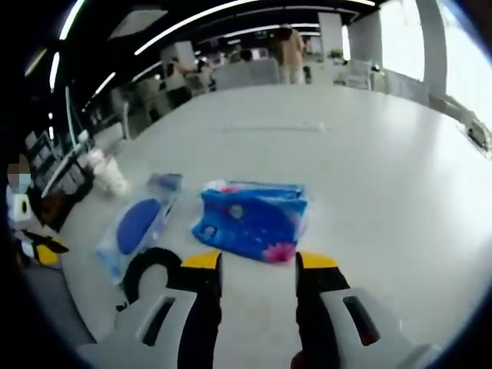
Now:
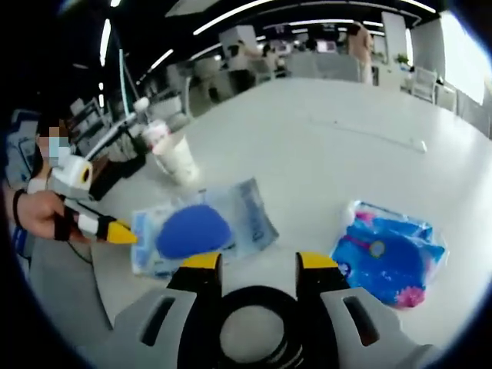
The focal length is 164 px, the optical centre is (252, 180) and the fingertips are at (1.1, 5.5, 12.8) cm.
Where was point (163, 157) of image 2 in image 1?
[101, 177]
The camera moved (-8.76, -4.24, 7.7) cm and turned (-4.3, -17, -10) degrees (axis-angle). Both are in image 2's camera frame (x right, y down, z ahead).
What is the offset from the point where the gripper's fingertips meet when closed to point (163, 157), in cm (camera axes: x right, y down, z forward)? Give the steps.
Match in image 1: (101, 177)
Lens distortion: too large to triangulate
Estimated depth: about 23.4 cm
Right of the camera: about -14.4 cm
Down from the camera: about -3.6 cm
Offset = (right, down, depth) - fingertips = (-14.4, -3.6, 23.4) - (1.1, 5.5, 12.8) = (-15.5, -9.1, 10.6) cm
Between the fingers? no
